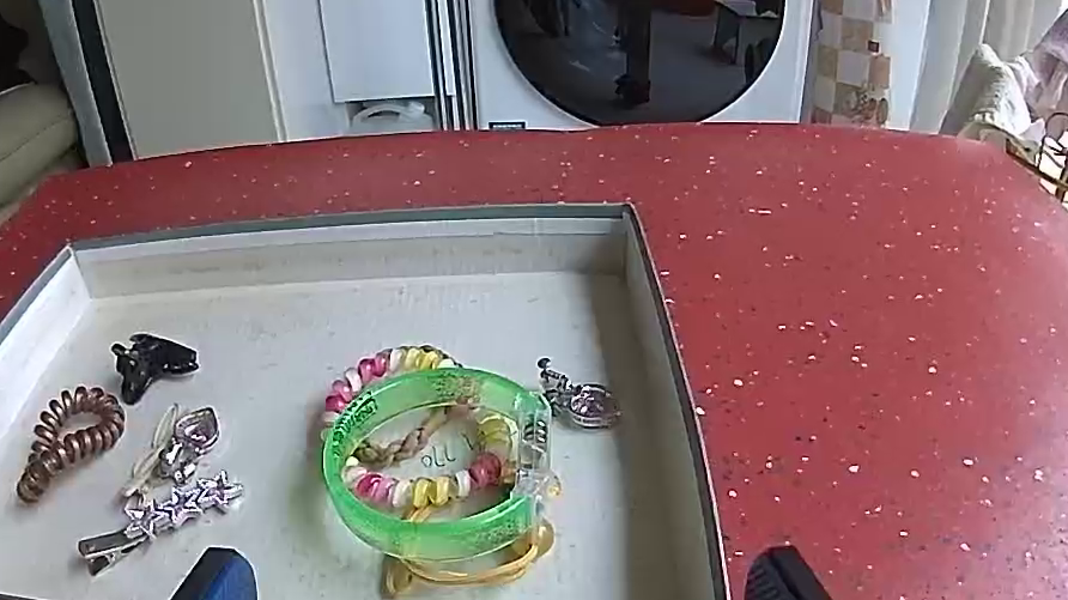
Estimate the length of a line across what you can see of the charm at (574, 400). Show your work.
Actual span ≈ 3.2 cm
Endpoints: (538, 383), (615, 419)
Apparent span = √((615 − 538)² + (419 − 383)²) = 85 px
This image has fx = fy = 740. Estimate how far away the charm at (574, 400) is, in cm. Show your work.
Distance = focal length × actual span / apparent span = 740 × 3.2 / 85 = 27.9 cm
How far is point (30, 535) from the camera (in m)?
0.235
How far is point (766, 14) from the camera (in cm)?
110.3
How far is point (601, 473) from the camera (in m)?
0.247
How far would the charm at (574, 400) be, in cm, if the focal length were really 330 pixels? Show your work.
Distance = focal length × actual span / apparent span = 330 × 3.2 / 85 = 12.4 cm
